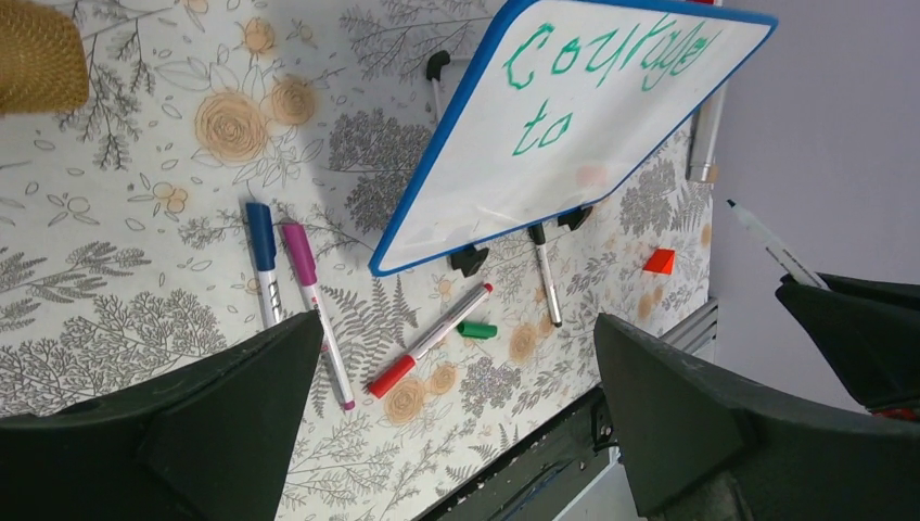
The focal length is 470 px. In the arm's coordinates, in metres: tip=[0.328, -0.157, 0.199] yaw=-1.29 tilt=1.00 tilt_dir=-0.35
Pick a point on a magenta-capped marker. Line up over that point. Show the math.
Magenta-capped marker: at (295, 236)
Spot straight below the gripper: (257, 267)
Offset right in the image ≈ 0.024 m
Offset up in the image ≈ 0.017 m
Image right, in the arm's axes = (cos(yaw), sin(yaw)) = (cos(-1.29), sin(-1.29)) = (0.277, -0.961)
Image up, in the arm's axes = (-sin(yaw), cos(yaw)) = (0.961, 0.277)
Move = offset right · image right + offset up · image up = 0.024 · (0.277, -0.961) + 0.017 · (0.961, 0.277) = (0.023, -0.018) m
Target = tip + move = (0.328, -0.157) + (0.023, -0.018) = (0.351, -0.175) m
Length of the move = √(0.023² + (-0.018)²) = 0.029 m
Lined up already (within 0.02 m)? 0.029 ≥ 0.02, so no
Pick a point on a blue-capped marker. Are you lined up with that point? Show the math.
Blue-capped marker: at (257, 211)
Spot straight below the gripper: (257, 267)
Offset right in the image ≈ 0.000 m
Offset up in the image ≈ 0.033 m
Image right, in the arm's axes = (cos(yaw), sin(yaw)) = (cos(-1.29), sin(-1.29)) = (0.277, -0.961)
Image up, in the arm's axes = (-sin(yaw), cos(yaw)) = (0.961, 0.277)
Move = offset right · image right + offset up · image up = 0.000 · (0.277, -0.961) + 0.033 · (0.961, 0.277) = (0.032, 0.009) m
Target = tip + move = (0.328, -0.157) + (0.032, 0.009) = (0.360, -0.148) m
Length of the move = √(0.032² + 0.009²) = 0.033 m
Lined up (within 0.02 m)? 0.033 ≥ 0.02, so no
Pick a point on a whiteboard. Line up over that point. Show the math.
Whiteboard: at (592, 73)
Spot straight below the gripper: (257, 267)
Offset right in the image ≈ 0.131 m
Offset up in the image ≈ 0.108 m
Image right, in the arm's axes = (cos(yaw), sin(yaw)) = (cos(-1.29), sin(-1.29)) = (0.277, -0.961)
Image up, in the arm's axes = (-sin(yaw), cos(yaw)) = (0.961, 0.277)
Move = offset right · image right + offset up · image up = 0.131 · (0.277, -0.961) + 0.108 · (0.961, 0.277) = (0.140, -0.096) m
Target = tip + move = (0.328, -0.157) + (0.140, -0.096) = (0.468, -0.253) m
Length of the move = √(0.140² + (-0.096)²) = 0.170 m
Lined up already (within 0.02 m)? 0.170 ≥ 0.02, so no
